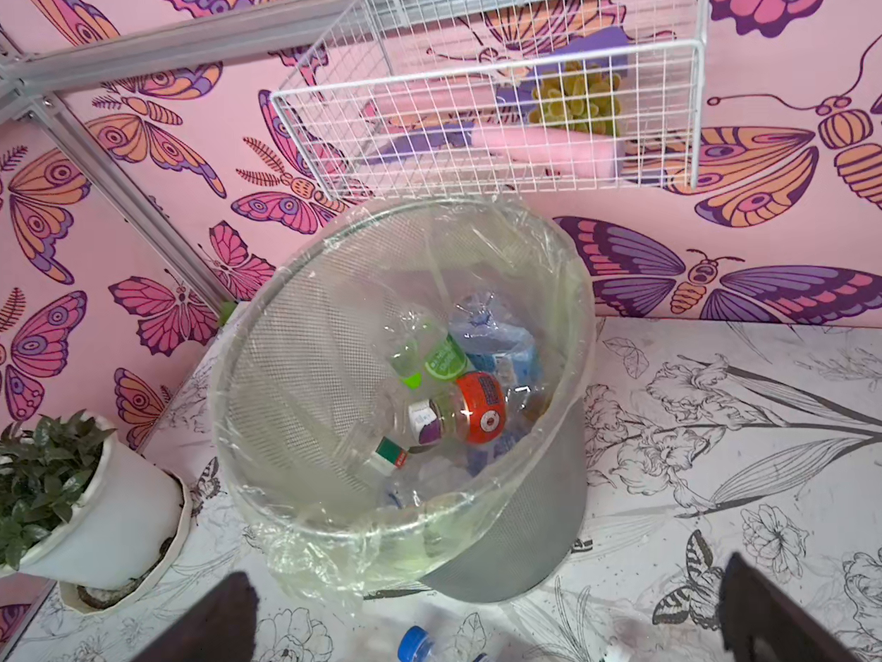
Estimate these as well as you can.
Input: How big is the gap between the gripper tips and the bin at column 292, row 367? Tell me briefly.
Output: 33.6 centimetres.
